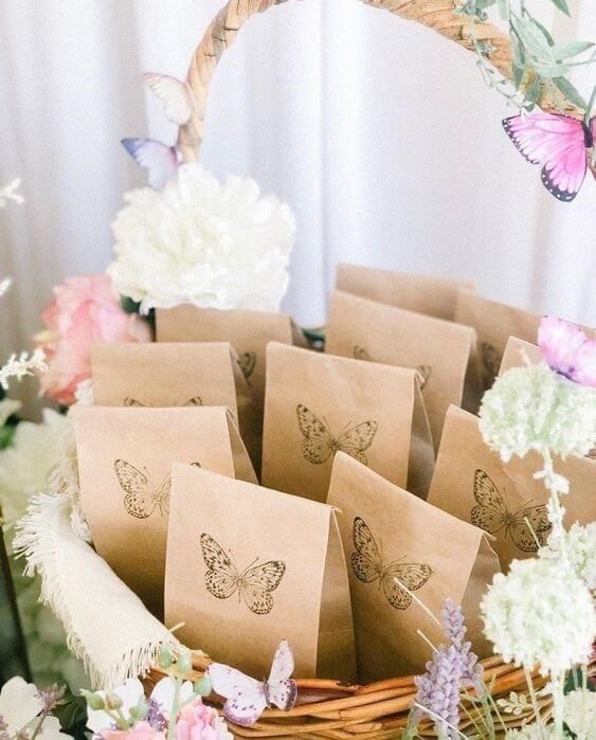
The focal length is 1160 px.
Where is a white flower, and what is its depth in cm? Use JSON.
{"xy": [203, 244], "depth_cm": 84.3}
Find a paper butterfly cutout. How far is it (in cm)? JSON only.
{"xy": [255, 690], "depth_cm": 65.6}
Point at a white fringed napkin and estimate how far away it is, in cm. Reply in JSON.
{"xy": [88, 595], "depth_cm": 71.6}
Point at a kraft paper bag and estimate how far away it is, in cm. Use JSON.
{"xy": [408, 559], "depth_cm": 69.1}
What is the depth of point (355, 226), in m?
1.046
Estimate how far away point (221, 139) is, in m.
1.030
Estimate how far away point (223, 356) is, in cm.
82.3
